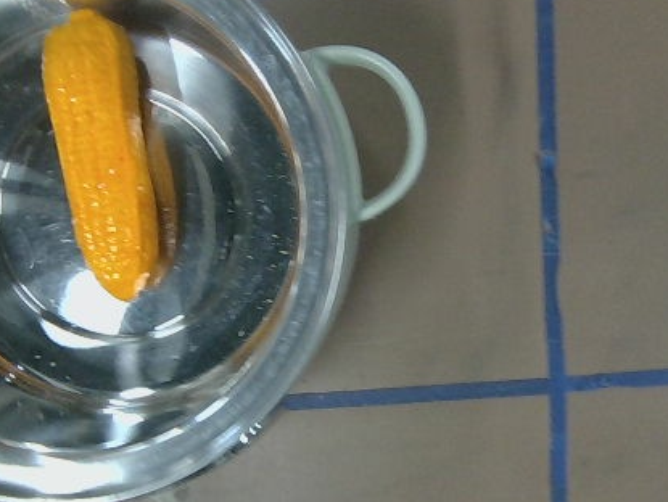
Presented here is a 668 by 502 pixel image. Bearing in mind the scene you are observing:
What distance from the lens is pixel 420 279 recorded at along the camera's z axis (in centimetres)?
42.5

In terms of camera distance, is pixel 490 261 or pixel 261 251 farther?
pixel 490 261

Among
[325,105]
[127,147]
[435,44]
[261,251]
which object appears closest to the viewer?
[325,105]

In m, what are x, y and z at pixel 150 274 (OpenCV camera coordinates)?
(-0.091, 0.012, 0.371)

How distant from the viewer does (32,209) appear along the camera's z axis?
40.1 cm

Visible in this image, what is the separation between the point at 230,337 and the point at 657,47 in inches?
11.02

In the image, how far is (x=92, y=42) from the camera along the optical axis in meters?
0.340

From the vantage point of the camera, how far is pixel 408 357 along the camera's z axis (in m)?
0.429

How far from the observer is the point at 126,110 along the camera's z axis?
34.6 centimetres

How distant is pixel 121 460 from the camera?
0.305 metres

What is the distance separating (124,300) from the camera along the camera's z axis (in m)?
0.365

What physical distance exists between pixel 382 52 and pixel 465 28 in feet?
0.156

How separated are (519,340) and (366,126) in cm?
15.0

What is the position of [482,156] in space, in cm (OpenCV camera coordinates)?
(8.3, -5.3, 41.9)

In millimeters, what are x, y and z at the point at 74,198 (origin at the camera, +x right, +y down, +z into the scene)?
(-121, -24, 349)

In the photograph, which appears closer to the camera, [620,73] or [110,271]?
[110,271]

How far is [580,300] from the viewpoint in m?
0.422

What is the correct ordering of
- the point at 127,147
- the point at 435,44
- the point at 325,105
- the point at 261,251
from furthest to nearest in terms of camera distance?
1. the point at 435,44
2. the point at 261,251
3. the point at 127,147
4. the point at 325,105

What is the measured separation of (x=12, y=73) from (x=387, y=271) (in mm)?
220

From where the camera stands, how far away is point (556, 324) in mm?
424

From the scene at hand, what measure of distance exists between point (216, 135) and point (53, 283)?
0.396ft

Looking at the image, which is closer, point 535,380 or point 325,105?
point 325,105
